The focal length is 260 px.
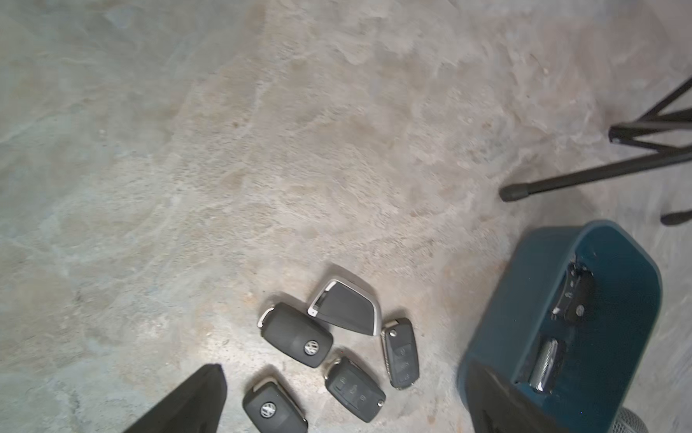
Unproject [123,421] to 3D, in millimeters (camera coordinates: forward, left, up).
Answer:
(201, 176, -152)

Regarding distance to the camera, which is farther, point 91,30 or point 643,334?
point 643,334

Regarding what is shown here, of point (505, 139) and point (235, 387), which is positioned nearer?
point (235, 387)

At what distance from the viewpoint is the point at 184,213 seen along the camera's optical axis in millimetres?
208

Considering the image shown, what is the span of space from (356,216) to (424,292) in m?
0.108

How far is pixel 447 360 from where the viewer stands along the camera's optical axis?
0.285 m

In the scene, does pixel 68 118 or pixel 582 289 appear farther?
pixel 582 289

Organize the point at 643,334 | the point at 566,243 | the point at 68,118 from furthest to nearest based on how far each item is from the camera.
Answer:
the point at 643,334, the point at 566,243, the point at 68,118

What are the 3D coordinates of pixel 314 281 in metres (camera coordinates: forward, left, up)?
(0.240, 0.030, -0.057)

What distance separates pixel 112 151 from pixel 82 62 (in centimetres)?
5.9

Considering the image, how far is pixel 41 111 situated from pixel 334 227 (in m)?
0.221

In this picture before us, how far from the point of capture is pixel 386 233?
10.14 inches

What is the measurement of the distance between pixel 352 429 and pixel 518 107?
369 millimetres

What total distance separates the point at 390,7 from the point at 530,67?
176mm

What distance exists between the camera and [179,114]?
204 millimetres

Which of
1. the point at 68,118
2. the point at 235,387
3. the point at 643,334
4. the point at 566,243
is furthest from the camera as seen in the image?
the point at 643,334

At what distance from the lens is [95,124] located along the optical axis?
0.190 meters

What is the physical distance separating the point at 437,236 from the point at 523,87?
189 mm

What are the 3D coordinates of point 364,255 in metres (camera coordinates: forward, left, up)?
(0.252, -0.017, -0.036)

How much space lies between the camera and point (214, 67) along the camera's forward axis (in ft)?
0.688

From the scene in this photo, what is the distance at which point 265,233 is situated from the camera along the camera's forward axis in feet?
0.742

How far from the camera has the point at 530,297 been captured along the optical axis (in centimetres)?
25.2

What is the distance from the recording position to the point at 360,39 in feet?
0.793
